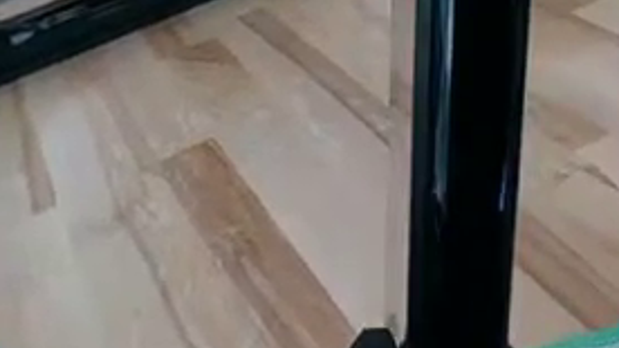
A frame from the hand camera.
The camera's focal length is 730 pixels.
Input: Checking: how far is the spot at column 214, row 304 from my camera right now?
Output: 311 mm
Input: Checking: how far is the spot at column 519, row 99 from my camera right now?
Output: 73 mm
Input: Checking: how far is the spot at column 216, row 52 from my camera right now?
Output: 517 mm
